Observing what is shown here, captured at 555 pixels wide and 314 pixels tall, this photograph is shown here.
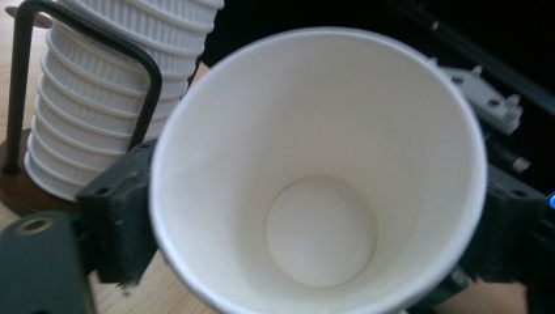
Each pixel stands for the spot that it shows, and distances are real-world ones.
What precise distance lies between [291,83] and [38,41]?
384mm

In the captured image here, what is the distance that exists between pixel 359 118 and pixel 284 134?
0.027 m

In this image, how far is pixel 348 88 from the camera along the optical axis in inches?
3.61

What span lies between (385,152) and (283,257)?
59 mm

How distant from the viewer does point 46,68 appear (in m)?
0.152

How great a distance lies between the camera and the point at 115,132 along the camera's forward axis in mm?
165

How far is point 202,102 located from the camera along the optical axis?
8.6 cm

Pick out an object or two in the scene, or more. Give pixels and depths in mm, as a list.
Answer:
- holder (111, 39): 132 mm

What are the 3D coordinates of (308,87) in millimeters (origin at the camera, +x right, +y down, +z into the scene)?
(10, -23, 94)

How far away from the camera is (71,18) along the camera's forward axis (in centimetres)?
12.7

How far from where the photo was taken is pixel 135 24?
0.135 meters

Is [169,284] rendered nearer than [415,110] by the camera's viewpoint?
No

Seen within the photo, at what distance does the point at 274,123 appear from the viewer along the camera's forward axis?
0.101 meters

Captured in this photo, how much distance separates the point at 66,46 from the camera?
14.1 cm

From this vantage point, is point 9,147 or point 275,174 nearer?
point 275,174

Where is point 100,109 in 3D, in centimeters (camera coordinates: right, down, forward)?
(-9.7, -2.6, 15.4)

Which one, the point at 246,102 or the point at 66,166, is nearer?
the point at 246,102

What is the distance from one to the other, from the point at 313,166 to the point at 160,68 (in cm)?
10.0
